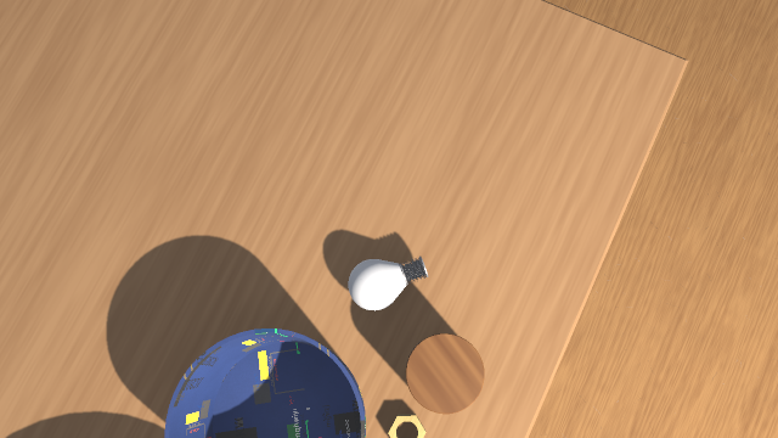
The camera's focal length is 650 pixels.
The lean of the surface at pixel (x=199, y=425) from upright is 5 degrees.
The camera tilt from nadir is 11 degrees.
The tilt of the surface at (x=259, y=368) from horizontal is 0 degrees.
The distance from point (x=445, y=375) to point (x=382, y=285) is 5.2 centimetres.
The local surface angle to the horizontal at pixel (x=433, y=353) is 0 degrees.
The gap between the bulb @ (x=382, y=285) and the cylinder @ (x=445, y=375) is 2.3 centimetres.
